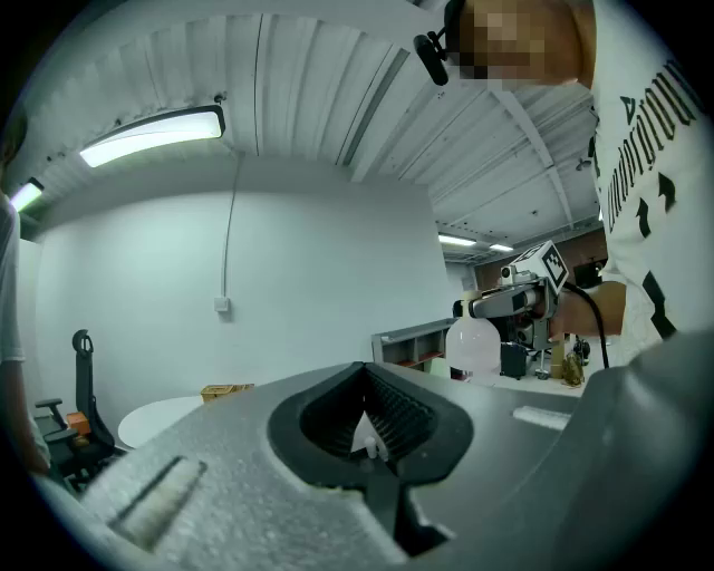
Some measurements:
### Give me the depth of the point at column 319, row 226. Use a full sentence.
The point at column 319, row 226 is at a depth of 127.9 cm.

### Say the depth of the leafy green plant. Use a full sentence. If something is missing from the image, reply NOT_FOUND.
NOT_FOUND

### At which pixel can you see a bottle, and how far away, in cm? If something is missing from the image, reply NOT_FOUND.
column 474, row 345, 19.6 cm

